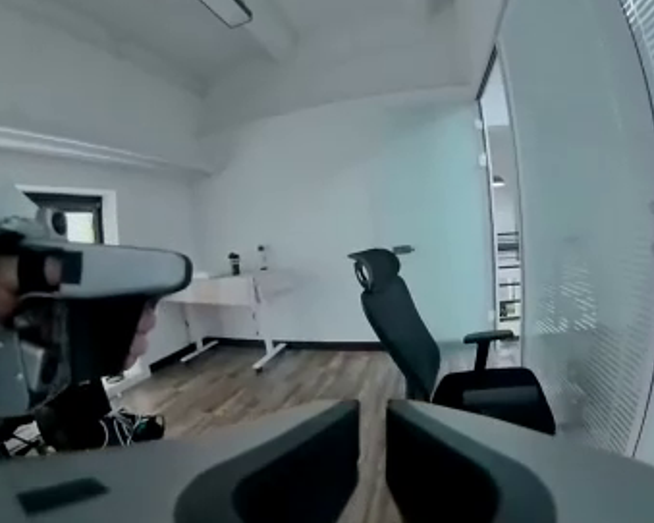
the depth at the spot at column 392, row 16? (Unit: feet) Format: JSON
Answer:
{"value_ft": 8.5}
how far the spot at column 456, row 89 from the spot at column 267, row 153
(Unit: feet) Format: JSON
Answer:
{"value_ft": 7.0}
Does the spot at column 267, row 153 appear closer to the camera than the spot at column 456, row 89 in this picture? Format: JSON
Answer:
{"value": false}
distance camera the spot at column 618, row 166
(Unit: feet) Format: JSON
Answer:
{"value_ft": 1.8}
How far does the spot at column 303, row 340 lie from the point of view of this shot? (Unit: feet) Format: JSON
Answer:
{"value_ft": 10.6}
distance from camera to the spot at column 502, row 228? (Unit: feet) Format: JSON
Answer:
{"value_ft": 8.1}
